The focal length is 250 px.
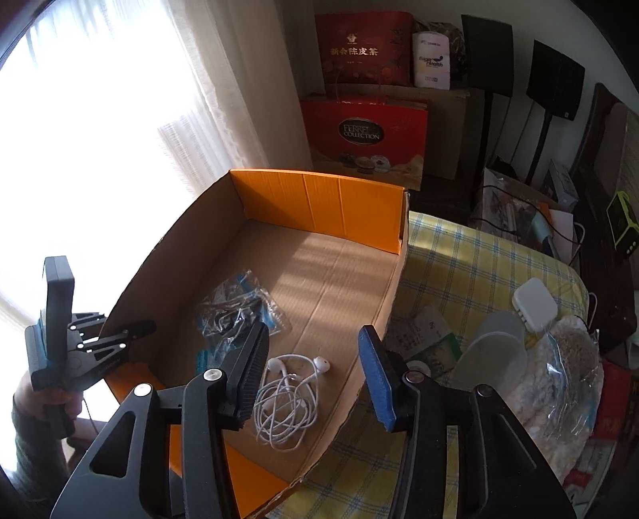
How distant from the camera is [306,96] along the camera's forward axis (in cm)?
55.8

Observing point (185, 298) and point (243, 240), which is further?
point (243, 240)

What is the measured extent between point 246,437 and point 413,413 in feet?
0.682

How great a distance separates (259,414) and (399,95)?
68.0 cm

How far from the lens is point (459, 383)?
167 millimetres

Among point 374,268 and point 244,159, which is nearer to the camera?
point 374,268

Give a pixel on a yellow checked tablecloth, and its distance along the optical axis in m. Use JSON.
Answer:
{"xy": [471, 276], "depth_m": 0.256}

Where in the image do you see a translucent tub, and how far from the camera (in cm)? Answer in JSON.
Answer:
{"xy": [491, 351], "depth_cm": 16.3}

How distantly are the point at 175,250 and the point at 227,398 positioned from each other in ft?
0.856

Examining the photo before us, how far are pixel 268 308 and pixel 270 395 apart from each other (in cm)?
9.9

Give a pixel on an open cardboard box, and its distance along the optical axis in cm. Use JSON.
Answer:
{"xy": [344, 280], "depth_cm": 28.0}

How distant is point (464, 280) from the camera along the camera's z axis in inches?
10.04

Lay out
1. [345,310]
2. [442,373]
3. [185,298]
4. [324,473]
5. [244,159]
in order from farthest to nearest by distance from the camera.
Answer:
[244,159], [185,298], [345,310], [442,373], [324,473]

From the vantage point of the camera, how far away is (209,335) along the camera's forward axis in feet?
0.875

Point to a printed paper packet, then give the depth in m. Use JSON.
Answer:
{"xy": [423, 335], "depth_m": 0.220}

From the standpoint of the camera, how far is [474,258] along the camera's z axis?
0.878ft

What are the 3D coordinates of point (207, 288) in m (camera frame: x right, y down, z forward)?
(-0.143, 0.032, 0.311)

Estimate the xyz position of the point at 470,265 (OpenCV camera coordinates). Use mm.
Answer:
(197, 1, 264)

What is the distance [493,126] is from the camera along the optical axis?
22.98 inches

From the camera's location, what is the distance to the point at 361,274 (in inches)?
11.01

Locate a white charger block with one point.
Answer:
[533,306]

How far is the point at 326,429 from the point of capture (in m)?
0.190
